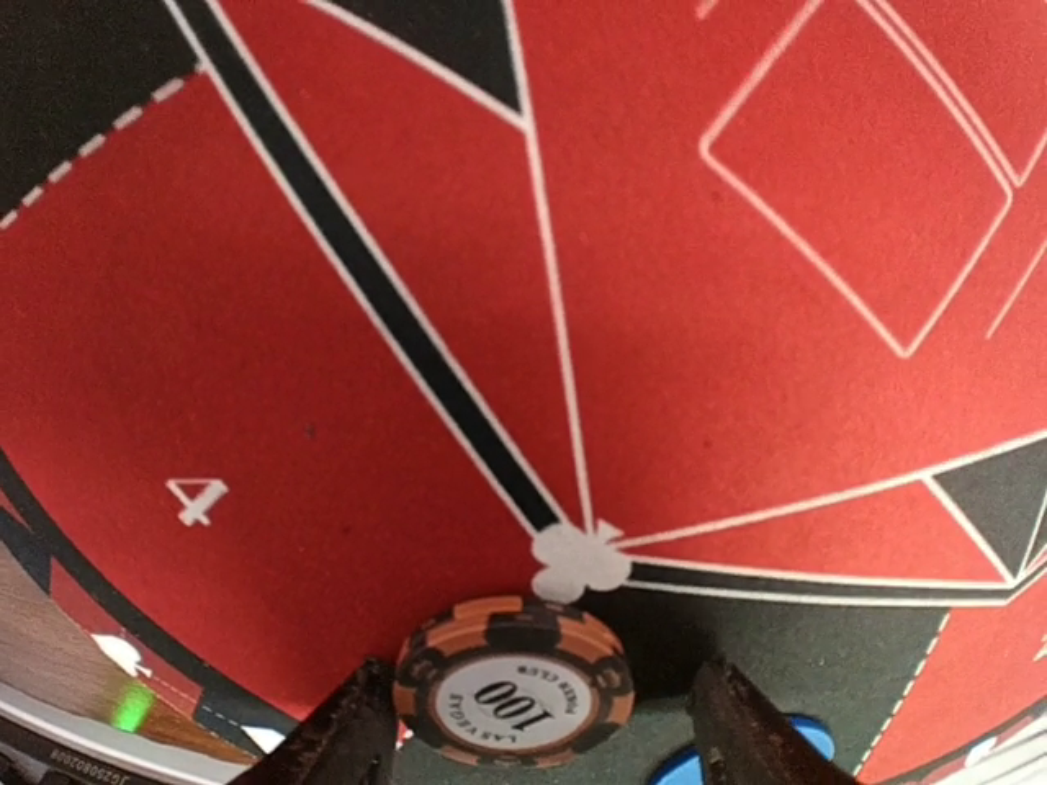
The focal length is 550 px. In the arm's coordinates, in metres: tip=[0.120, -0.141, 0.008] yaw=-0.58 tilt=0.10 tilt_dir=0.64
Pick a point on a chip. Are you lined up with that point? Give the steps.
Chip: at (507, 679)
Going straight down, the gripper lands at: (544, 690)
Offset right in the picture ≈ -0.005 m
Offset up in the picture ≈ 0.016 m
Picture right, in the arm's axes = (cos(yaw), sin(yaw)) = (cos(-0.58), sin(-0.58)) = (0.836, -0.548)
Picture up, in the arm's axes = (-sin(yaw), cos(yaw)) = (0.548, 0.836)
Move = offset right · picture right + offset up · picture up = -0.005 · (0.836, -0.548) + 0.016 · (0.548, 0.836) = (0.005, 0.016) m
Goal = tip + move = (0.120, -0.141) + (0.005, 0.016) = (0.125, -0.125) m
Distance to move = √(0.005² + 0.016²) = 0.017 m
Lined up (within 0.02 m)? 0.017 < 0.02, so yes
